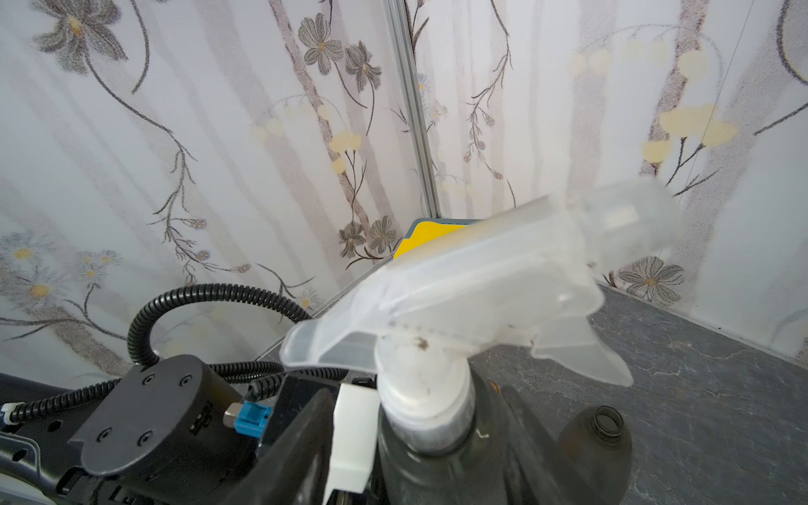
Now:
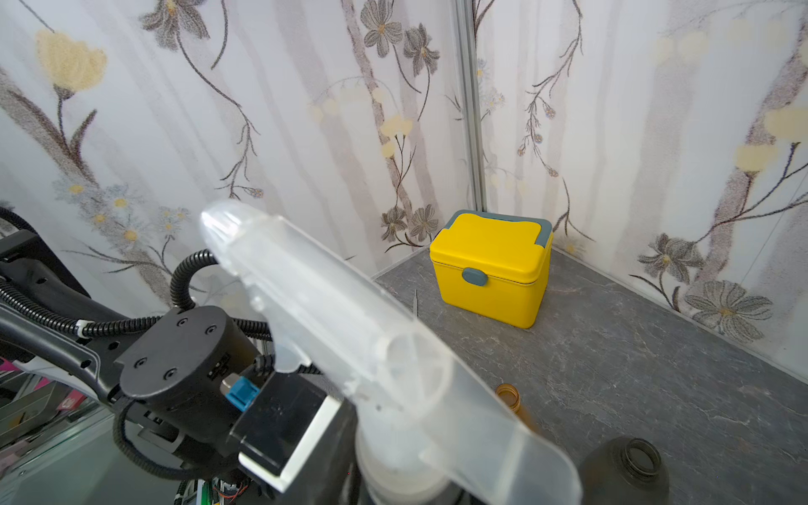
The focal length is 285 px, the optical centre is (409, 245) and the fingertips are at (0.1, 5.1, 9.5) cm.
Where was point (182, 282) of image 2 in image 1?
[141, 335]
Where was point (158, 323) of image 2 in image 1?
[117, 387]
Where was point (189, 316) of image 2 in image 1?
[156, 371]
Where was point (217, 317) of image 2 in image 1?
[191, 366]
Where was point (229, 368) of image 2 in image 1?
[213, 416]
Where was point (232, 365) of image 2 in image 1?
[215, 413]
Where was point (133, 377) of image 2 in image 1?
[97, 452]
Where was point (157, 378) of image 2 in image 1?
[129, 447]
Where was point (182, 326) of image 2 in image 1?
[148, 384]
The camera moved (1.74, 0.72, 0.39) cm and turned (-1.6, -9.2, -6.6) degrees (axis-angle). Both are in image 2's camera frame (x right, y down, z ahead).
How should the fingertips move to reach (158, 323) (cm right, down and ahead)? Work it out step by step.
In image 1: (117, 387)
Lens distortion: small
Corrected for the turn = (117, 387) rotated by (1.6, 9.2, 6.6) degrees = (189, 332)
Disparity in x = 189 - 158 = 31 px
Pixels from centre = 189 - 409 = -220 px
Depth = (focal length × move right - pixels from centre × move ahead) / disparity = (285 × 1.74 - (-220) × 0.39) / 31 = (495.9 - (-85.8)) / 31 = 581.7 / 31 = 18.8 cm
Right of the camera ≈ -16.6 cm
Down from the camera ≈ 4.8 cm
Offset = (right, down, depth) - fingertips = (-16.6, 4.8, 18.8) - (0.1, 5.1, 9.5) = (-16.7, -0.3, 9.3) cm
Would closing now pinch that exact spot? no
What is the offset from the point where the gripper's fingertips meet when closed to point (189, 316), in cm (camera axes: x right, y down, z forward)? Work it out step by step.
In image 1: (156, 371)
Lens distortion: small
Corrected for the turn = (156, 371) rotated by (1.6, 9.2, 6.6) degrees = (220, 324)
Disparity in x = 220 - 189 = 31 px
Pixels from centre = 220 - 409 = -189 px
Depth = (focal length × move right - pixels from centre × move ahead) / disparity = (285 × 1.74 - (-189) × 0.39) / 31 = (495.9 - (-73.71)) / 31 = 569.61 / 31 = 18.4 cm
Right of the camera ≈ -14.2 cm
Down from the camera ≈ 4.3 cm
Offset = (right, down, depth) - fingertips = (-14.2, 4.3, 18.4) - (0.1, 5.1, 9.5) = (-14.3, -0.8, 8.9) cm
Would closing now pinch that exact spot? no
